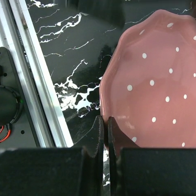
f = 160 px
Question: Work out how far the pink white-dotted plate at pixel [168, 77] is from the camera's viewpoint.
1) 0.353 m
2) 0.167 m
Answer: 2)

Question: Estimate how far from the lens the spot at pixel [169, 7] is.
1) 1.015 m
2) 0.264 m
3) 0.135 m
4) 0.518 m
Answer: 2)

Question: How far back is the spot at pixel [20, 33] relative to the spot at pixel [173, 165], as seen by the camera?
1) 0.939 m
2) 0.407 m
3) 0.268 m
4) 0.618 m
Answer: 3)

